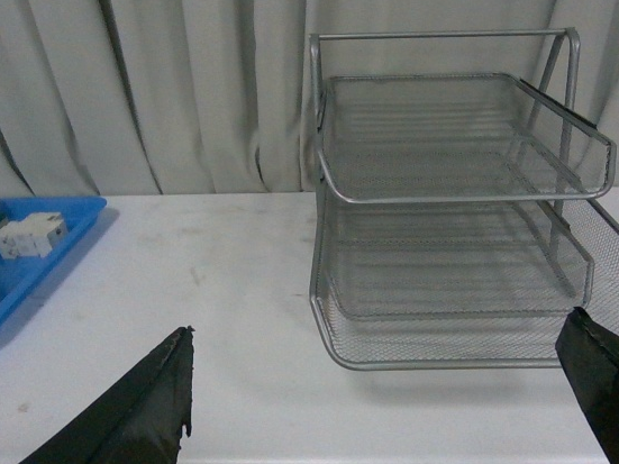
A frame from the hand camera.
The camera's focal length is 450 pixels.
1. Can you see whether the spot at pixel (444, 12) or the spot at pixel (549, 248) is farther from the camera?
The spot at pixel (444, 12)
2. Compared with the spot at pixel (285, 337), is the spot at pixel (39, 237) farther from the camera? (Y/N)
Y
3. Which of these two is further from the camera: the spot at pixel (489, 105), the spot at pixel (153, 376)?
The spot at pixel (489, 105)
4. Is the separation between the spot at pixel (258, 43) and the camera under 40 cm? (Y/N)
N
